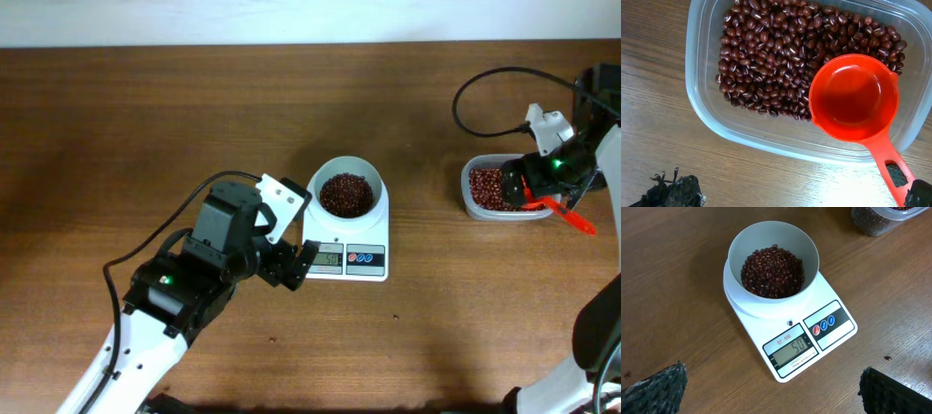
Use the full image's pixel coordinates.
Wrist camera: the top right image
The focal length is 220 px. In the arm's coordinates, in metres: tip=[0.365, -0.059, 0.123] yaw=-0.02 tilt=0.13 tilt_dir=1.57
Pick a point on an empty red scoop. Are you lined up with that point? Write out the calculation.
Empty red scoop: at (854, 99)
Where the gripper would land: (807, 116)
Gap right in the image ≈ 0.035 m
Gap up in the image ≈ 0.023 m
Image right, in the arm's axes = (cos(yaw), sin(yaw)) = (cos(-0.02), sin(-0.02)) = (1.000, -0.020)
Image up, in the arm's axes = (-sin(yaw), cos(yaw)) = (0.020, 1.000)
Move = gap right × image right + gap up × image up = 0.035 × (1.000, -0.020) + 0.023 × (0.020, 1.000) = (0.035, 0.022) m
New position = tip + move = (0.365, -0.059) + (0.035, 0.022) = (0.400, -0.037) m
Distance to move = √(0.035² + 0.022²) = 0.041 m
Lined up (within 0.02 m)? 0.041 ≥ 0.02, so no
